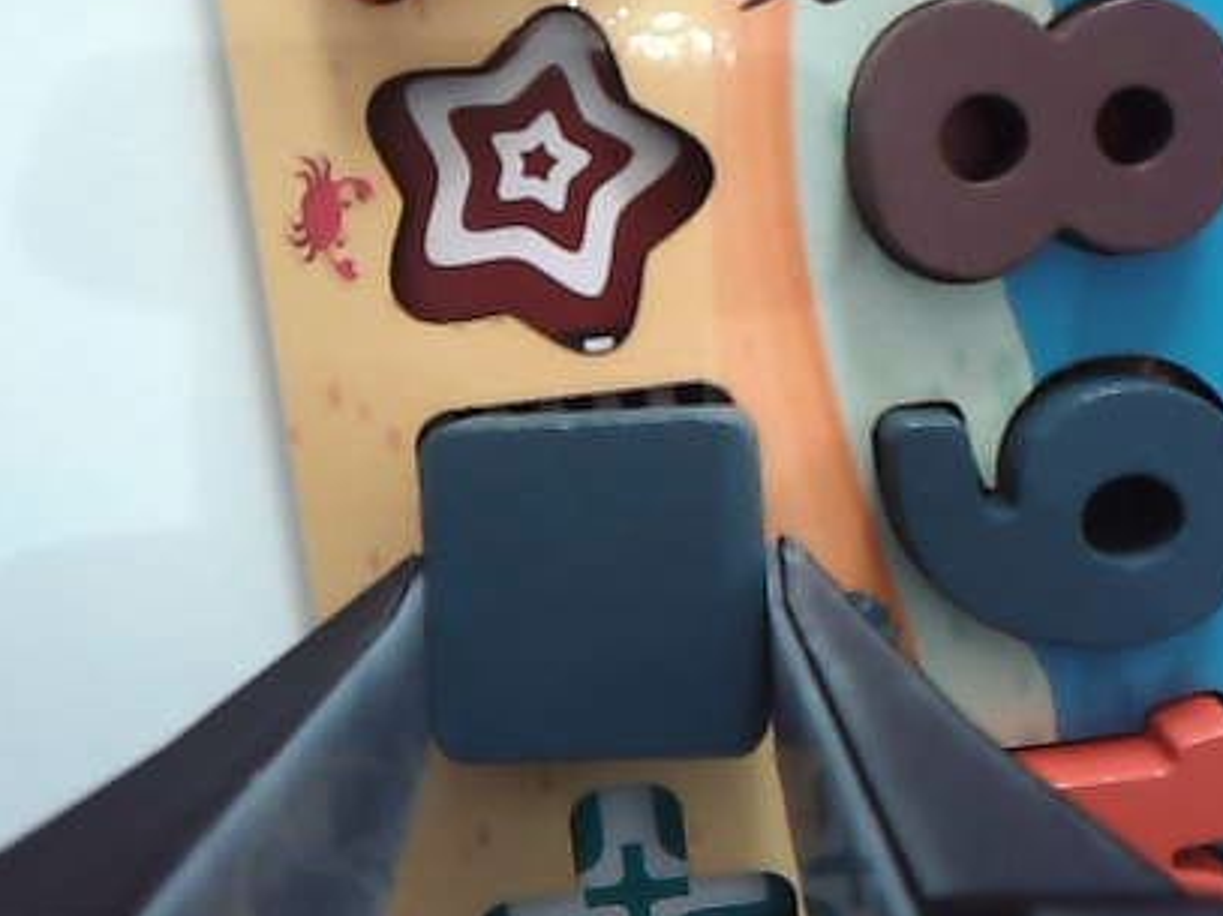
[request] For my lab report, what is the width of the dark navy square block at column 593, row 542?
[reply] I'd estimate 1.2 inches.
[request] Find the depth of the dark navy square block at column 593, row 542.
[reply] Roughly 4.8 inches.
